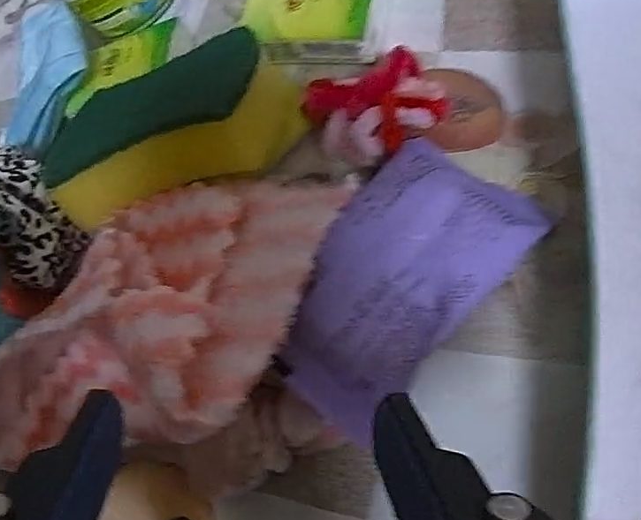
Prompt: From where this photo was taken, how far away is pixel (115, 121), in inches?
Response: approx. 8.0 inches

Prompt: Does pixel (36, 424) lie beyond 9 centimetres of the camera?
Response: yes

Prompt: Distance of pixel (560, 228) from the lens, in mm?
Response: approx. 177 millimetres

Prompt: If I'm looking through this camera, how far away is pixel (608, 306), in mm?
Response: approx. 160 millimetres

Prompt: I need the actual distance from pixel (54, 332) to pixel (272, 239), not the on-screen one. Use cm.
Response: approx. 7.9 centimetres

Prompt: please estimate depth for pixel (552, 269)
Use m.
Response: approx. 0.174 metres

